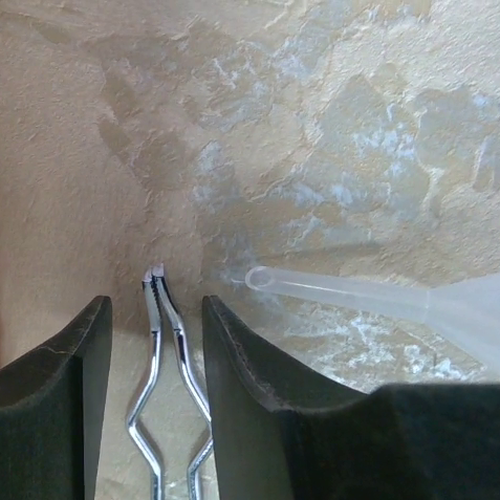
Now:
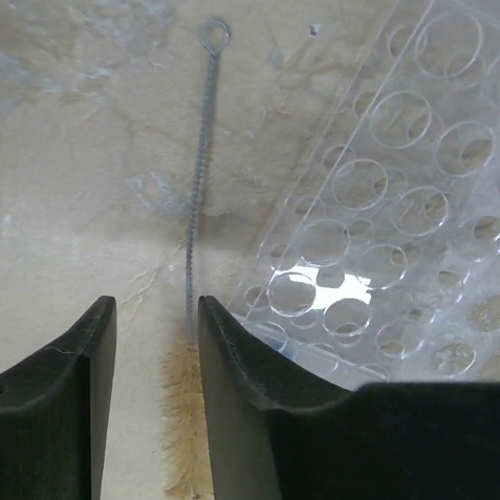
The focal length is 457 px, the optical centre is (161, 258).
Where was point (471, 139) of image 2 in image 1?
out of view
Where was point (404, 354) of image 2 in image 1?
out of view
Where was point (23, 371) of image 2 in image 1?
on the gripper
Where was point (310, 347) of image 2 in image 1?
out of view
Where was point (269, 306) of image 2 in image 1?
out of view
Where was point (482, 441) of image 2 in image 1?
on the gripper
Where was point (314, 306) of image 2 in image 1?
out of view
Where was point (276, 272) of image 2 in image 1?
out of view
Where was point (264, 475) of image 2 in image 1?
on the gripper
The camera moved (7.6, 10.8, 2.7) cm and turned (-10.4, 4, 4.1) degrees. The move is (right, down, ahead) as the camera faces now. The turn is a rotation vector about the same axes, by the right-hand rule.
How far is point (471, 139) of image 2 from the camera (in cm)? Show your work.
In image 1: out of view, so can't triangulate
Estimated depth ~ 14.5 cm
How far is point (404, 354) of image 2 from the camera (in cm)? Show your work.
In image 1: out of view, so can't triangulate
Estimated depth ~ 18.3 cm
